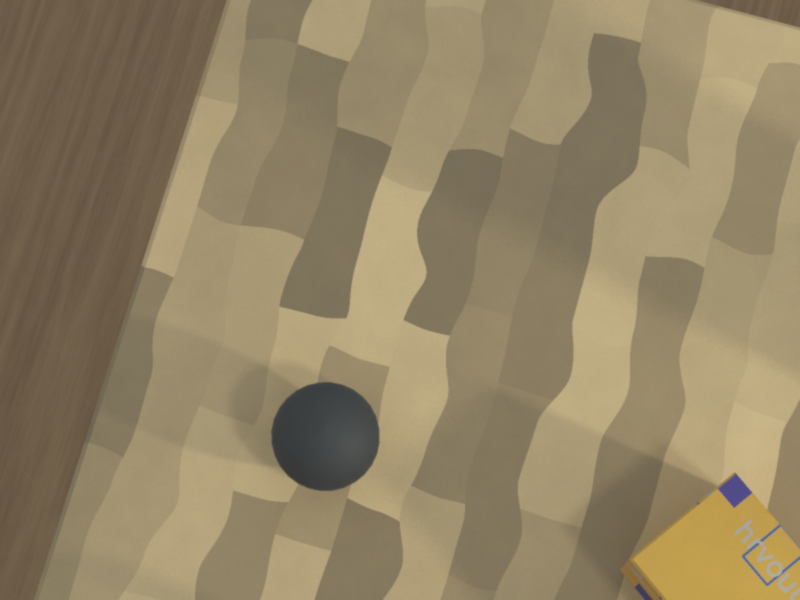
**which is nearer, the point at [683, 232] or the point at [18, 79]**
the point at [683, 232]

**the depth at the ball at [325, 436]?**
approx. 30.9 inches

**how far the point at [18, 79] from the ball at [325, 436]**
approx. 36.8 inches

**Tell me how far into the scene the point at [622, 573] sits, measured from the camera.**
approx. 32.0 inches

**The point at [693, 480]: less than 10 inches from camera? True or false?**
false

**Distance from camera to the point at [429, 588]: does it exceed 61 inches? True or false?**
false

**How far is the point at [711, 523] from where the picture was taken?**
approx. 30.6 inches

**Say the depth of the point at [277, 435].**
approx. 31.3 inches

